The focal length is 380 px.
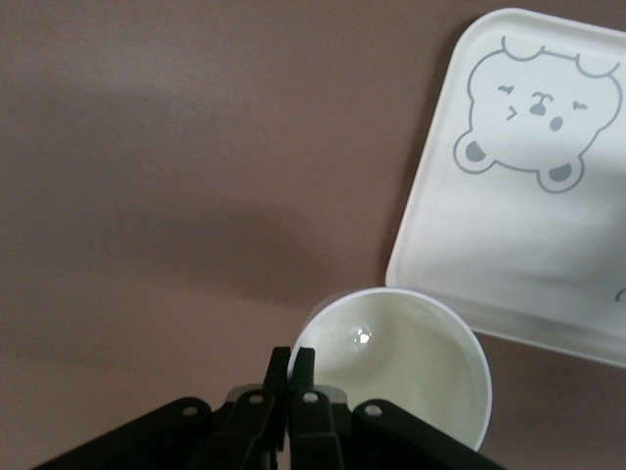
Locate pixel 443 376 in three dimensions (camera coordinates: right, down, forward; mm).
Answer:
(61, 65, 180)

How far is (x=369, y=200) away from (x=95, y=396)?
0.32 m

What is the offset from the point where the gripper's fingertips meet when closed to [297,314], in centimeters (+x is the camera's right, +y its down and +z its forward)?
(-0.5, 0.2, 15.7)

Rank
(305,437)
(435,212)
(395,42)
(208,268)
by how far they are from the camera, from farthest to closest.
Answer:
(208,268) → (435,212) → (395,42) → (305,437)

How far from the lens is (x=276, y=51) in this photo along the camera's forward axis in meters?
0.26

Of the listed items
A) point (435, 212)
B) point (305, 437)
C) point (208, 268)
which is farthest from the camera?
point (208, 268)

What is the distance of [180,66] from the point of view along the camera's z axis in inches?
10.71

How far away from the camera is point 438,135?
0.27 meters

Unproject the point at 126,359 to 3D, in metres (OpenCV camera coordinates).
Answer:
(-0.176, 0.112, 0.350)

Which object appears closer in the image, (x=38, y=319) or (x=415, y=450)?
(x=415, y=450)

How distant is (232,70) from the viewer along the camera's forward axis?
0.885 feet

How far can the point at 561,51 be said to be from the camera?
24.6cm

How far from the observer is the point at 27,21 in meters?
0.27

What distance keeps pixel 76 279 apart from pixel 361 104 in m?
0.28

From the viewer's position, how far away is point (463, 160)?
10.67 inches

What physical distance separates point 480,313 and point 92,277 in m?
0.33

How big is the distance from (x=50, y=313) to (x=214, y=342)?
155 mm

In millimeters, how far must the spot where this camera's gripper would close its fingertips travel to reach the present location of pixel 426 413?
71

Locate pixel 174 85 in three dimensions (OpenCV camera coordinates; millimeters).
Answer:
(-104, -113, 276)

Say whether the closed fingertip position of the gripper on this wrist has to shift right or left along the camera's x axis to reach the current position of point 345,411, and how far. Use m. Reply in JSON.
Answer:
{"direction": "right", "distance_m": 0.020}

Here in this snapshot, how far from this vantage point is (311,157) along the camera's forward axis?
0.28m

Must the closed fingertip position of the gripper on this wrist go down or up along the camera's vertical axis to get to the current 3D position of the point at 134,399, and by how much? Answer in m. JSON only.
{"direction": "down", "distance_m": 0.093}

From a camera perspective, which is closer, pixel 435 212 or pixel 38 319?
pixel 435 212

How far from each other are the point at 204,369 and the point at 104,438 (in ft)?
0.85

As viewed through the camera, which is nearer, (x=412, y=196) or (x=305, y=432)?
(x=305, y=432)

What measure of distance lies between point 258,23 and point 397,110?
0.11m

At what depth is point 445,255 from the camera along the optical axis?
29.2 cm
